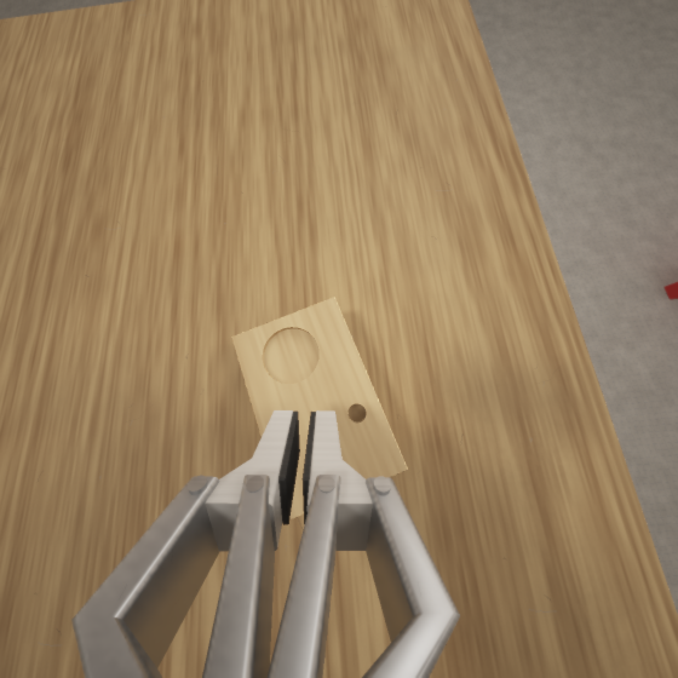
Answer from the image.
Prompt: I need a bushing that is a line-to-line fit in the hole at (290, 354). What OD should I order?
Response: 32 millimeters

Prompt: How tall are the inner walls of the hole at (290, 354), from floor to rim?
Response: 3 millimeters

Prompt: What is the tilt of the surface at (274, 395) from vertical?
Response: 90 deg

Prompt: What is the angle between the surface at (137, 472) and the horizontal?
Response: 0 deg

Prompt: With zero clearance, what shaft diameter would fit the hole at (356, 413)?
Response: 10 millimeters

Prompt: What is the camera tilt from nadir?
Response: 14 deg

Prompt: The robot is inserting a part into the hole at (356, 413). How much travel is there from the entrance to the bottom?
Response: 8 millimeters

